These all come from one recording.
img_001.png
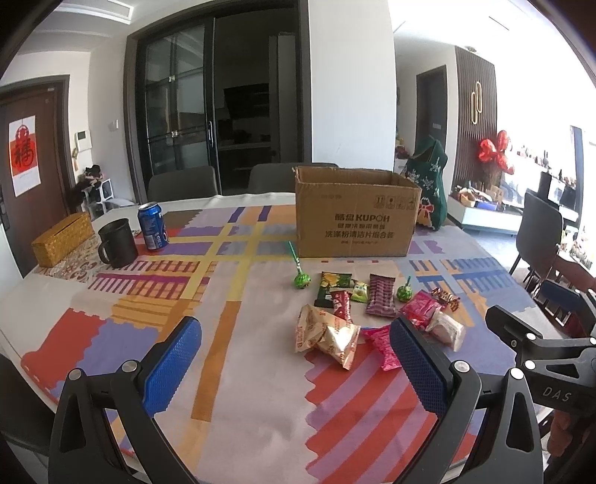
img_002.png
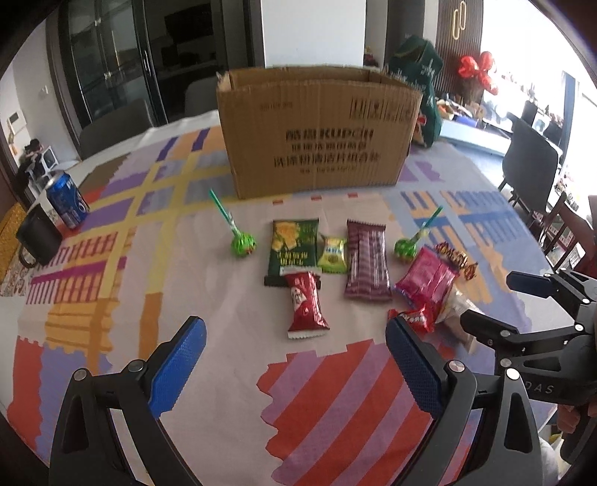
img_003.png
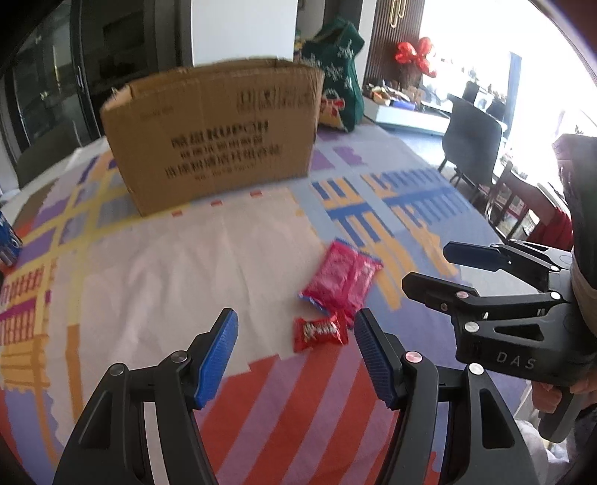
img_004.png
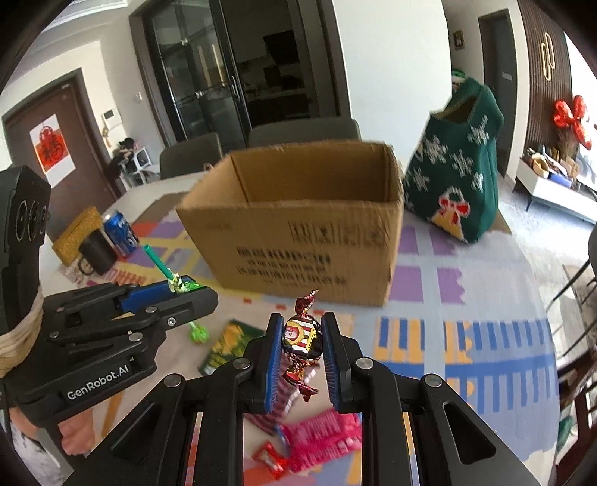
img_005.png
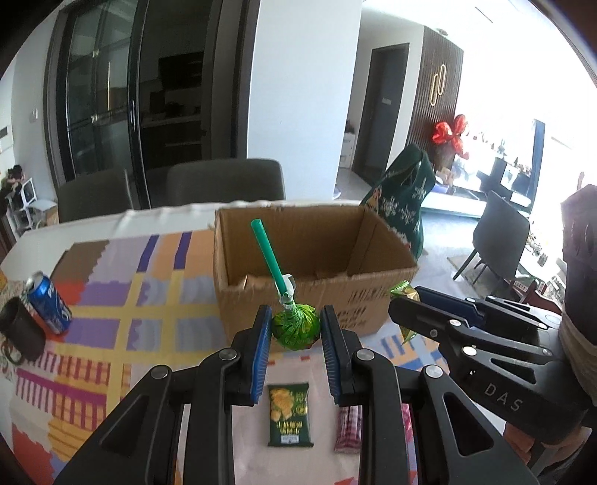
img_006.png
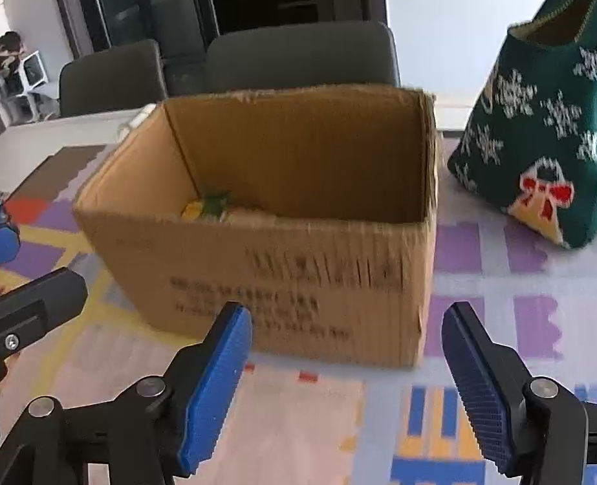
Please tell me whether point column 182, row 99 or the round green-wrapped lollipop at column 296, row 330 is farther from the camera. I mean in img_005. point column 182, row 99
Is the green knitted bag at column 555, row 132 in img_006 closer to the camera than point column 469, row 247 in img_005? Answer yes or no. yes
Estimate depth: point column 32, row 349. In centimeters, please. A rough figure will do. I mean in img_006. ~35 centimeters
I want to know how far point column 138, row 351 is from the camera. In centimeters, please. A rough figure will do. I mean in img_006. ~33 centimeters
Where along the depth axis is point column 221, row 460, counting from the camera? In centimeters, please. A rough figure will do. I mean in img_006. ~25 centimeters
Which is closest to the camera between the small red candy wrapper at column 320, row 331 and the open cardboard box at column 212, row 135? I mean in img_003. the small red candy wrapper
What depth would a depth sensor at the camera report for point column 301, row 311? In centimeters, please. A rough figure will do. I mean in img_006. ~24 centimeters
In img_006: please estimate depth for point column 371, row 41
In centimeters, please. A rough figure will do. ~61 centimeters
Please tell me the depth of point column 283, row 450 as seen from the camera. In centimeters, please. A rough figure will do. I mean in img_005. ~20 centimeters
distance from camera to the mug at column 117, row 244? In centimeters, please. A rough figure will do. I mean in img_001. ~41 centimeters
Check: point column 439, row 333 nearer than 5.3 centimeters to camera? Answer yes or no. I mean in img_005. no
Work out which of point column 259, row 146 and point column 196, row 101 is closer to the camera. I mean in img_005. point column 259, row 146
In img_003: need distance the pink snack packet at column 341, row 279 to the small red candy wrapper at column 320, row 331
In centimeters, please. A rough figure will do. ~5 centimeters
